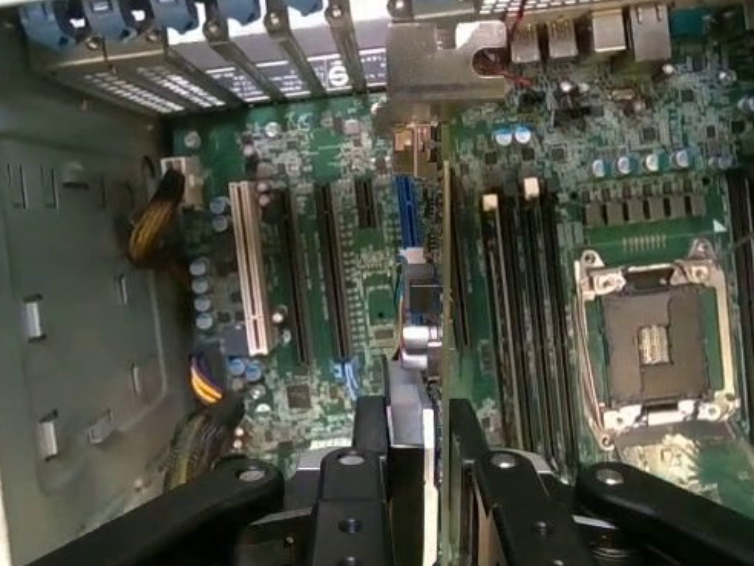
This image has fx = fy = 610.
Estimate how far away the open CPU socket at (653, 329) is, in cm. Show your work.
Real size ~ 8.1 cm
Edges: (647, 264), (663, 426)
Size in the image = sqrt((663 - 647)**2 + (426 - 264)**2) = 163 px
Distance = focal length * real size / size in the image = 610 * 8.1 / 163 = 30.3 cm
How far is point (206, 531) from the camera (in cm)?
8.8
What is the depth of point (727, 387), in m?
0.300
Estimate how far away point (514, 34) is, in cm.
28.3
